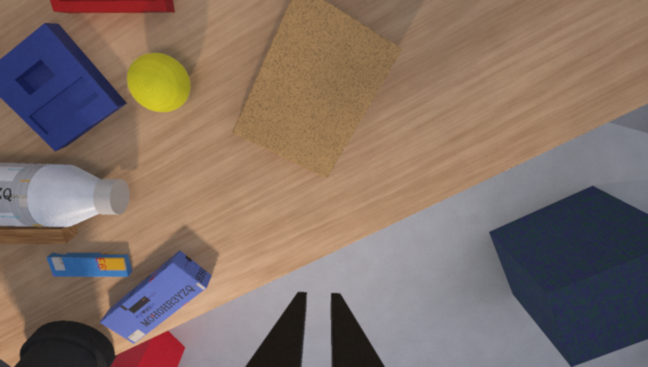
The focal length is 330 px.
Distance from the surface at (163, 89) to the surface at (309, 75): 10.5 centimetres
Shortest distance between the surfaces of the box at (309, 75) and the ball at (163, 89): 4.0 centimetres
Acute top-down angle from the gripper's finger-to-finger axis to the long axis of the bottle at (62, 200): 1°
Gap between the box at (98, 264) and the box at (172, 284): 1.5 centimetres
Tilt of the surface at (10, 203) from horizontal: 11°
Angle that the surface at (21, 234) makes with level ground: 0°
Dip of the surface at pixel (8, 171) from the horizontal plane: 70°
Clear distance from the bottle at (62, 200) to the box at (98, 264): 5.2 centimetres
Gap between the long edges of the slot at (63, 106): 1.7 centimetres
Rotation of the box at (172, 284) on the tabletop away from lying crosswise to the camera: 40°
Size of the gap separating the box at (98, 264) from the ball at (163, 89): 16.1 centimetres
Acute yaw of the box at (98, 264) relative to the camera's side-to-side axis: 2°
